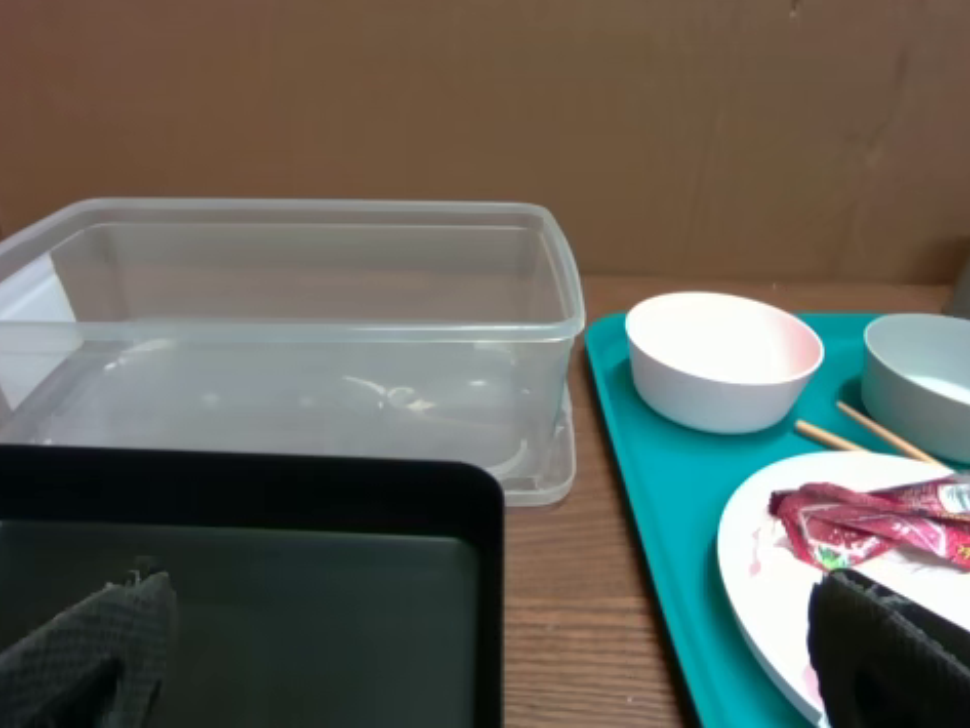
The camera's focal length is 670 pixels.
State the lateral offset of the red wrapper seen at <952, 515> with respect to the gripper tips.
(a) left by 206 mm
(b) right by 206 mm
b
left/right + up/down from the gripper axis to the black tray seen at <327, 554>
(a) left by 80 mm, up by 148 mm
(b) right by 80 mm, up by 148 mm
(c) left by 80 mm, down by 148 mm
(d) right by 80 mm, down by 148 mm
c
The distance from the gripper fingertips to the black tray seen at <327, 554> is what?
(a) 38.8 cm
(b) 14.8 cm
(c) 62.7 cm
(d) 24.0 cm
d
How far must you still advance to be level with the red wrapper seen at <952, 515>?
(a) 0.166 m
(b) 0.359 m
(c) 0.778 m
a
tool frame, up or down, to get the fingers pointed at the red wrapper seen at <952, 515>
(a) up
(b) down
b
